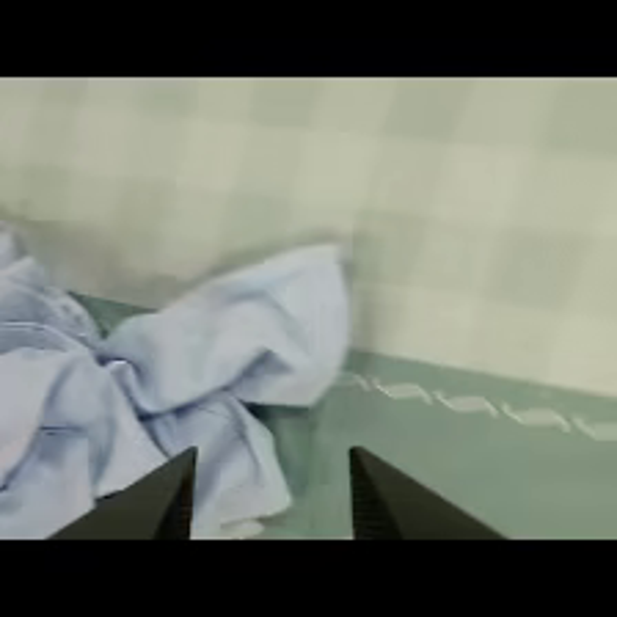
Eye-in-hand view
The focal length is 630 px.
[request] I want to know how far point (530, 232) is from the camera. Answer in millimetres. Roughly is fine. Don't use digits.
[reply] three hundred seventeen millimetres
[request] What is the true 3D distance from point (436, 136) to point (530, 232)? Answer in millimetres. Roughly is fine. Don't use digits.
[reply] sixty-nine millimetres
[request] Which sits in front relative to the camera, point (436, 136) or point (285, 499)?
[reply] point (436, 136)
[request] quick q: point (191, 364) under 200 millimetres from the cam? Reply YES or NO.
[reply] NO
[request] How far is point (144, 207) from where the picture was taken? Answer in millimetres. Roughly is fine. Don't use digits.
[reply] three hundred ninety-eight millimetres
[request] What distance separates point (331, 279) from the camera? Answer in millimetres. Roughly is fine. Don't use digits.
[reply] three hundred fifty-eight millimetres
[request] Point (285, 477) is how far from the camera? Answer in millimetres. Roughly is fine. Don't use digits.
[reply] three hundred eighty-seven millimetres
[request] I want to know how far point (285, 477) is from point (191, 364). Answer in millimetres. Roughly is fine. Don't use digits.
[reply] ninety millimetres
